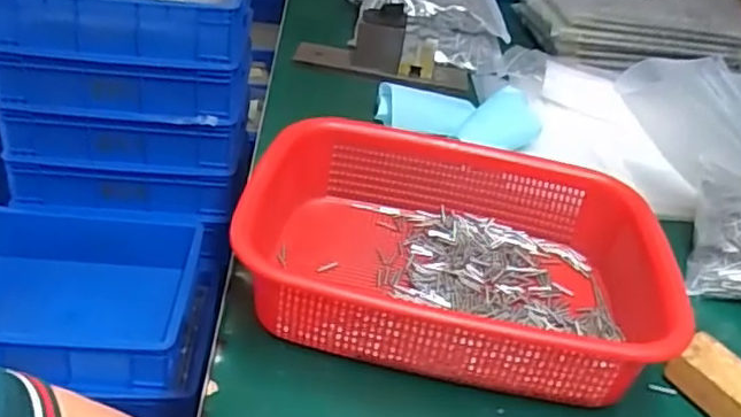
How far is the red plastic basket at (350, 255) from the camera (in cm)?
48.9
